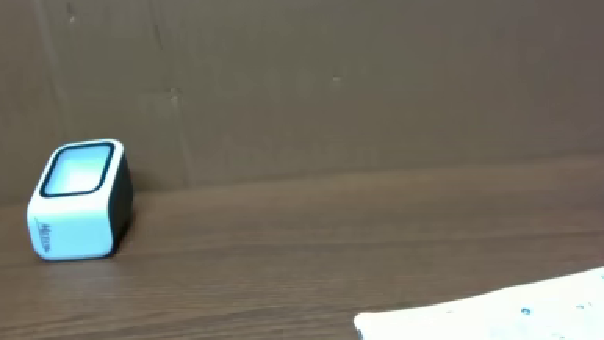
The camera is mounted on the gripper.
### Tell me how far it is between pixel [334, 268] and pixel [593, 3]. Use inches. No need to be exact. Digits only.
15

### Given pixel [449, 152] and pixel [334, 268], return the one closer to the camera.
pixel [334, 268]

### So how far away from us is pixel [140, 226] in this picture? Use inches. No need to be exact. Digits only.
22

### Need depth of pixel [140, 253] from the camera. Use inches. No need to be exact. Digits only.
20

